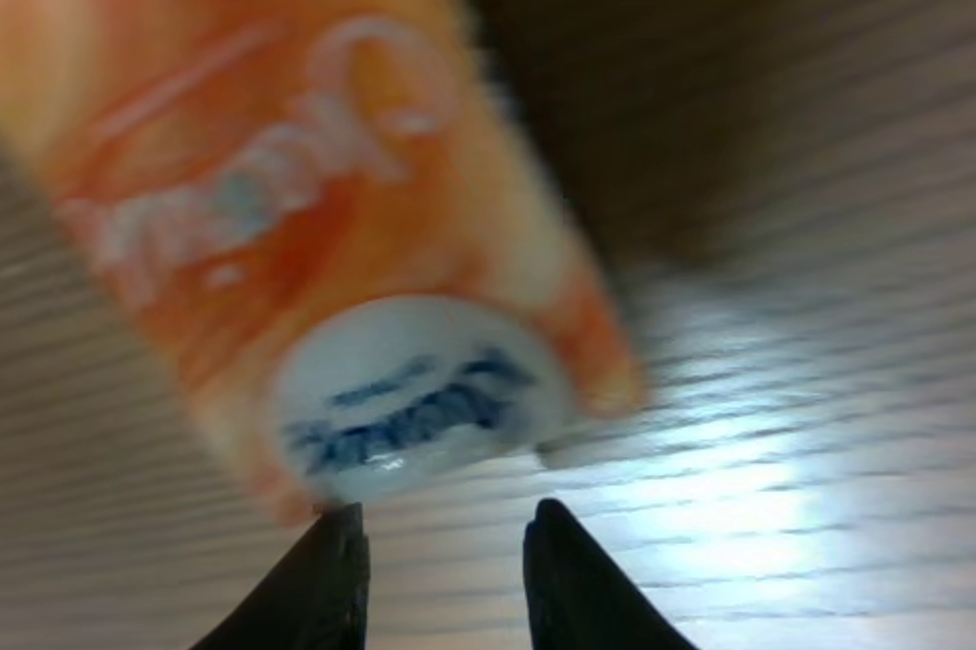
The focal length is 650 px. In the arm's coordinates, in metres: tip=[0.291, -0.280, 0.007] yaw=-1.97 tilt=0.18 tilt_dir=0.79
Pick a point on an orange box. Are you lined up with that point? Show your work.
Orange box: pixel (295, 243)
Where the gripper would land: (450, 473)
Error right in the image ~ -0.015 m
Error up in the image ~ 0.046 m
Image right, in the arm's axes = (cos(yaw), sin(yaw)) = (cos(-1.97), sin(-1.97)) = (-0.389, -0.921)
Image up, in the arm's axes = (-sin(yaw), cos(yaw)) = (0.921, -0.389)
Move = error right * image right + error up * image up = -0.015 * (-0.389, -0.921) + 0.046 * (0.921, -0.389) = (0.048, -0.004) m
New position = tip + move = (0.291, -0.280) + (0.048, -0.004) = (0.339, -0.284) m
Length of the move = sqrt(0.048**2 + (-0.004)**2) = 0.048 m
Lined up (within 0.02 m)? 0.048 >= 0.02, so no
